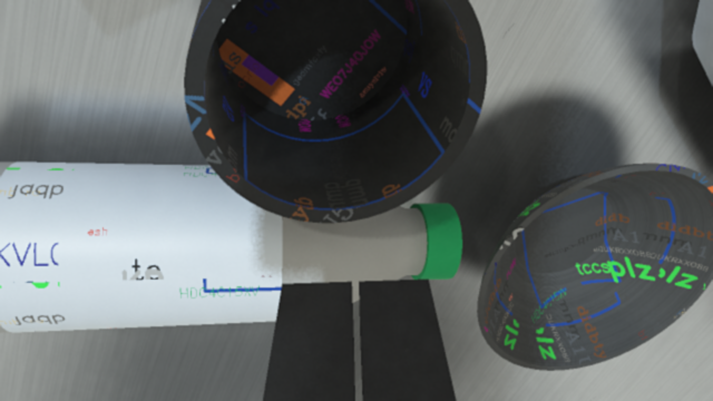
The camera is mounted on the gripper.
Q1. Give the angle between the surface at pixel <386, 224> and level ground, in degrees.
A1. around 60 deg

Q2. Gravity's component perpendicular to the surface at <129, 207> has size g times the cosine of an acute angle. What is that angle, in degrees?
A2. around 60 deg

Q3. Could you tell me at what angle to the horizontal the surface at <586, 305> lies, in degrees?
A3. around 47 deg

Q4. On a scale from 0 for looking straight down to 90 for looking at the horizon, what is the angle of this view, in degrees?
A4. around 35 deg

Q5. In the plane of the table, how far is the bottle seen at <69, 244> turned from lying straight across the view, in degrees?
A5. around 7 deg

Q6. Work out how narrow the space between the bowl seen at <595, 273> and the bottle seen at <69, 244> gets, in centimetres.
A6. around 1.6 cm

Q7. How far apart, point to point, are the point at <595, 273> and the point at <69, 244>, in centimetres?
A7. around 23.4 cm

